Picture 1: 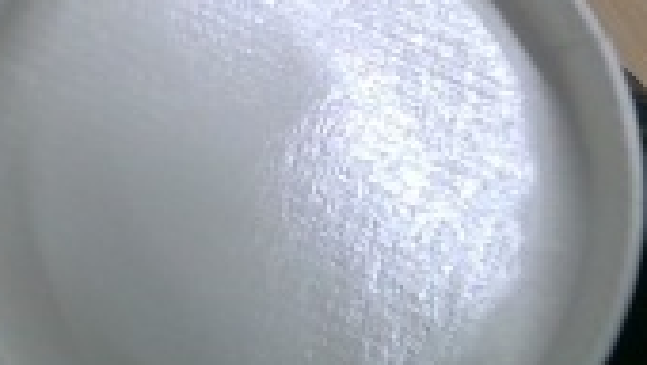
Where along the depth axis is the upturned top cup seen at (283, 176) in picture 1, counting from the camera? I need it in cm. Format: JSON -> {"estimate_cm": 7.6}
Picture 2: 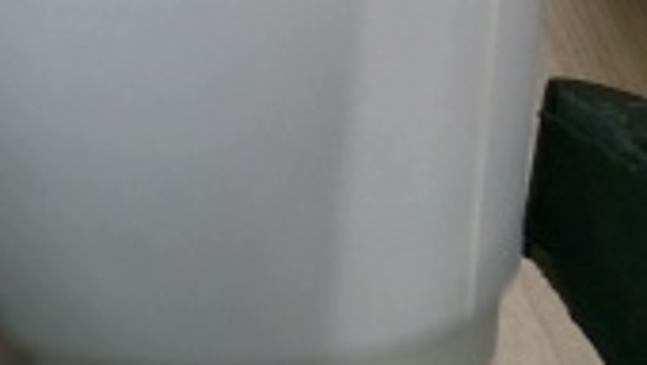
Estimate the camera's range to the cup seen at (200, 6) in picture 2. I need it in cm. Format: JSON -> {"estimate_cm": 5.7}
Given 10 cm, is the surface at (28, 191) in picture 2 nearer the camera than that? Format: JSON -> {"estimate": true}
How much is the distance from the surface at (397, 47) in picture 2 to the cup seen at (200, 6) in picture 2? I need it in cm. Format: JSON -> {"estimate_cm": 1.5}
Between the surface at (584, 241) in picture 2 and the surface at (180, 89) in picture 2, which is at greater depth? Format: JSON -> {"estimate": "surface at (584, 241) in picture 2"}
